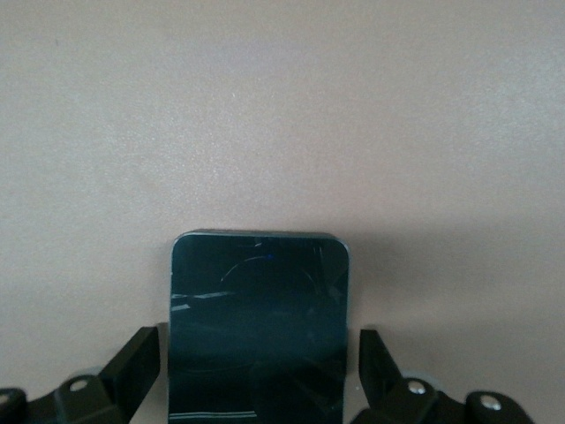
Prompt: Find the phone. Give the pixel, then the depth in centimeters. Write can't see it for anything that's not in the picture.
Response: (258, 328), 14.1 centimeters

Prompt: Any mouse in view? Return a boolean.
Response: false

Prompt: how far away is the spot at pixel (66, 116) from the camera in this shot
(Unit: centimeters)
Response: 15.3

